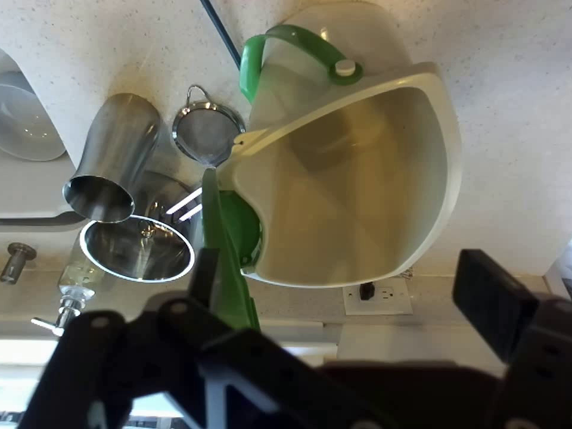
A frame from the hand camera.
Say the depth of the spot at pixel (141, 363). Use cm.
Approximately 11.0 cm.
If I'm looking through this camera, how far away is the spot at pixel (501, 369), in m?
I'd say 0.756 m.
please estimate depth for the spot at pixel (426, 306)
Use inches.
32.4 in.
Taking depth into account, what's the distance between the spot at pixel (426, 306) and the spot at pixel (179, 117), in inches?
21.9 in or so.
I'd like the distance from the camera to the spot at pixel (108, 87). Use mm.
Maybe 558 mm.
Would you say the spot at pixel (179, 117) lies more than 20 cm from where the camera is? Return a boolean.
True
